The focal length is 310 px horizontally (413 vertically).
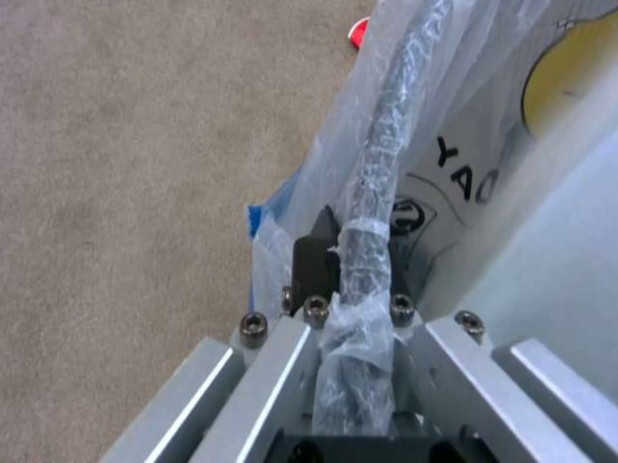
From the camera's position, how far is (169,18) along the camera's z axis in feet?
1.880

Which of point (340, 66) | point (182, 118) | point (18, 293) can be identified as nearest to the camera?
point (18, 293)

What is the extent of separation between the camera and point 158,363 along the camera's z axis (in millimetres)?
371

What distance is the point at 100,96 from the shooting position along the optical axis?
490 mm

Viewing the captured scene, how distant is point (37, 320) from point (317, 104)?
1.519ft

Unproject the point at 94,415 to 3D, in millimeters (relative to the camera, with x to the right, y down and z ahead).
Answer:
(-239, 151, 341)

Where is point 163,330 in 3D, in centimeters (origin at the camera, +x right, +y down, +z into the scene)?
(-18.2, 8.9, 38.4)

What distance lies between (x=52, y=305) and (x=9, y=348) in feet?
0.160

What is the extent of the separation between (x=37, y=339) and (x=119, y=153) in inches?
8.24

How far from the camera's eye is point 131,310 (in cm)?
38.3

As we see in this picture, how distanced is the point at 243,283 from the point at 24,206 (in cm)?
30.0

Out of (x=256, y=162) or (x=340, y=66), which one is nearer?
(x=256, y=162)

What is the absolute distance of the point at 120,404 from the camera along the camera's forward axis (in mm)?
351

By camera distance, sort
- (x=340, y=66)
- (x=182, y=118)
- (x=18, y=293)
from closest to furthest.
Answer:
1. (x=18, y=293)
2. (x=182, y=118)
3. (x=340, y=66)

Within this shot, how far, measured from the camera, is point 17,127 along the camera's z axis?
0.448 meters

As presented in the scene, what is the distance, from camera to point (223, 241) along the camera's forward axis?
0.436 m

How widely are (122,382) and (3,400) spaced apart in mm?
114

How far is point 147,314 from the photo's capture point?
0.386m

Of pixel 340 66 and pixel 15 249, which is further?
pixel 340 66

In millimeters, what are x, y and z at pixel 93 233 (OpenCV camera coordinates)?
(-286, 0, 406)

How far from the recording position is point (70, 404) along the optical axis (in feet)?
1.114

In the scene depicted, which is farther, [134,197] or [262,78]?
[262,78]

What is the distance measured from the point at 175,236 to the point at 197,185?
6.7cm
